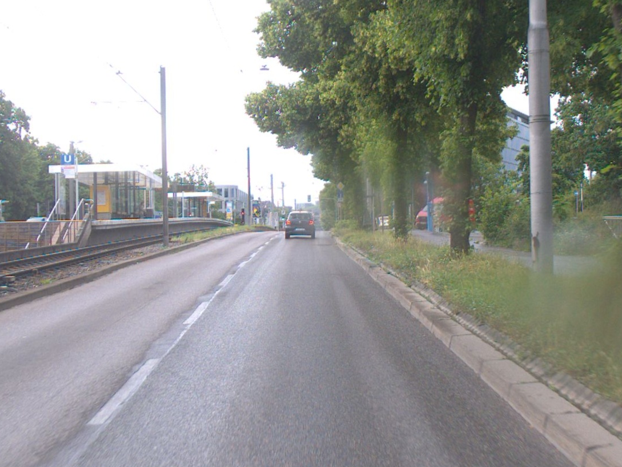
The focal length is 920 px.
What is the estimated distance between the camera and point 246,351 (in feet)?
34.3

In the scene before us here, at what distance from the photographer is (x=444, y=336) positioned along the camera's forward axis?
36.1 feet

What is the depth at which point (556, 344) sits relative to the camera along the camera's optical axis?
322 inches

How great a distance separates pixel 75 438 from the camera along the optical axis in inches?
255

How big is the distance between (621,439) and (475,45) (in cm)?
1386

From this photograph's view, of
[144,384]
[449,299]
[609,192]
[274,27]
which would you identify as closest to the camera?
[144,384]

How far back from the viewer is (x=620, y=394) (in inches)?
252

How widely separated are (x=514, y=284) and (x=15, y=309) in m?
7.89

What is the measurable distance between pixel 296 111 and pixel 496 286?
36.4m

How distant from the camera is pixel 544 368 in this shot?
7857 millimetres

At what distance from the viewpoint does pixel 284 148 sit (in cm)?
5534

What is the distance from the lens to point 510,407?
7.47m

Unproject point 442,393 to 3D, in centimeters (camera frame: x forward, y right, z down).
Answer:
(807, 115, 133)

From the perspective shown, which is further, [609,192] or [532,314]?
[609,192]

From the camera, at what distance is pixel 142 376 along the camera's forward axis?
8.76 m

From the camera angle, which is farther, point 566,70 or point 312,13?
point 312,13

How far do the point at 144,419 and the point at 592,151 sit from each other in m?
59.3

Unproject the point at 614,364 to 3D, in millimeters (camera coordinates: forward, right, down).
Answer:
(7138, 2340, 963)

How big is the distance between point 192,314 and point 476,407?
7.14 meters

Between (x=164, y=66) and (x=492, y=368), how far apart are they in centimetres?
3322

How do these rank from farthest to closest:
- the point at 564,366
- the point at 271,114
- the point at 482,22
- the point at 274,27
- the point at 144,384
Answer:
the point at 271,114
the point at 274,27
the point at 482,22
the point at 144,384
the point at 564,366

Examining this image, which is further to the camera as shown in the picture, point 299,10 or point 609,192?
point 609,192

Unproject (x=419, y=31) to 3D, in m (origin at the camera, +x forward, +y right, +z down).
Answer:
(19.51, 2.30, -4.11)
